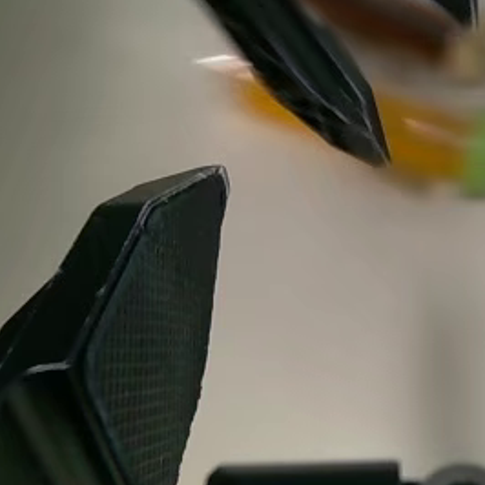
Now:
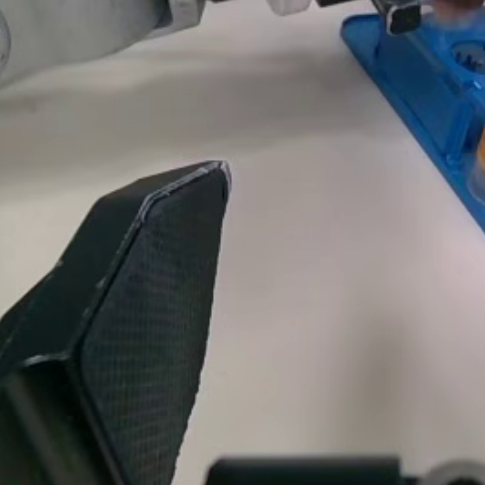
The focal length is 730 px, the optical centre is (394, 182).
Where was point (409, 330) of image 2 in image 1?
out of view
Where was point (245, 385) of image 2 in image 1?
[354, 231]
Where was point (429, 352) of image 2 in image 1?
out of view
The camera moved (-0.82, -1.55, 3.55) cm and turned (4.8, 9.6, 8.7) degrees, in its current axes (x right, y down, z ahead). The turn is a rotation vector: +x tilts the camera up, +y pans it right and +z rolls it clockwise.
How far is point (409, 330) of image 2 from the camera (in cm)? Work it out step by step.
In image 1: out of view, so can't triangulate
Depth ≈ 23.5 cm
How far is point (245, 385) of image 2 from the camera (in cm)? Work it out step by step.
In image 1: (354, 231)
Lens distortion: small
Without the rotation = (354, 231) rotated by (-4.8, -9.6, -8.7) degrees = (241, 310)
Parallax in y = 310 - 385 = -75 px
Pixels from centre = 310 - 182 = 128 px
Depth = (focal length · move down - pixels from centre · move ahead) / parallax = (730 · (-1.55) - 128 · 3.55) / (-75) = (-1131.5 - 454.4) / (-75) = -1585.9 / (-75) = 21.1 cm
